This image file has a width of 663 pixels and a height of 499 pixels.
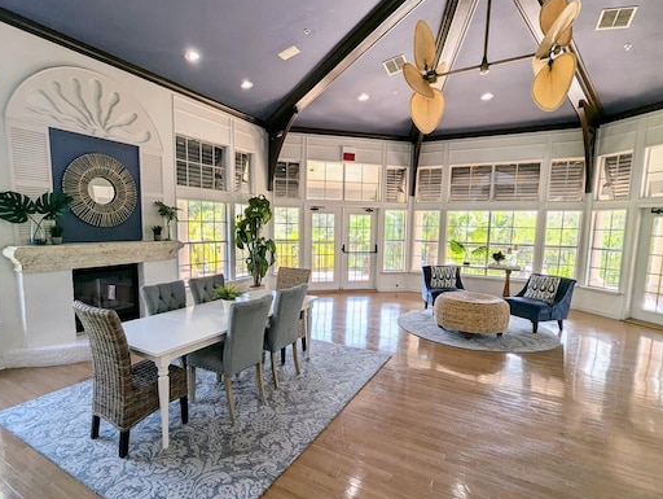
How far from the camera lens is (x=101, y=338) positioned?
6.69 feet

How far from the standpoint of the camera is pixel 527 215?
22.8 feet

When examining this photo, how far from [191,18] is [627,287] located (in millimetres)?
7612

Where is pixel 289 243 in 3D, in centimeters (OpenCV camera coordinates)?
(-93, -13, 722)

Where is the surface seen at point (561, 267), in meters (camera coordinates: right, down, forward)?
(4.40, 0.36, 6.75)

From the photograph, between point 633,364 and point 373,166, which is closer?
point 633,364

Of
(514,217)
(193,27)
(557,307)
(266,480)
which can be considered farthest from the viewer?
(514,217)

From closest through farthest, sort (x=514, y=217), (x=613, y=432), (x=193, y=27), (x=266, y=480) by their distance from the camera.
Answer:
(x=266, y=480) → (x=613, y=432) → (x=193, y=27) → (x=514, y=217)

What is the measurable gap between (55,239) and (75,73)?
1.89 meters

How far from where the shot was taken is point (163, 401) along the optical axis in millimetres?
2154

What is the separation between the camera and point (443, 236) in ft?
25.0

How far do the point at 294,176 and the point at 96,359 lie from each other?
5.56 m

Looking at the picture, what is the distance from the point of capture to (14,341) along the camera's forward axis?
332 cm

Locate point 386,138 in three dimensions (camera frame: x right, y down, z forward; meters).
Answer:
(1.18, -2.45, 7.57)

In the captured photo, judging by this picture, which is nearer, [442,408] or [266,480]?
[266,480]

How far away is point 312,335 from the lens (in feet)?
15.4

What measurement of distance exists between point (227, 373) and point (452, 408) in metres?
1.93

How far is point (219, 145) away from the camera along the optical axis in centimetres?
572

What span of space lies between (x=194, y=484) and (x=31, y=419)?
1.62 meters

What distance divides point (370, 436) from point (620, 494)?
1.49 meters

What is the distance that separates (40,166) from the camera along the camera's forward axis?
135 inches

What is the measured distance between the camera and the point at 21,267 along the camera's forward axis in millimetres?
3229

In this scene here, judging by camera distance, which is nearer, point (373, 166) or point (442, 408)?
point (442, 408)
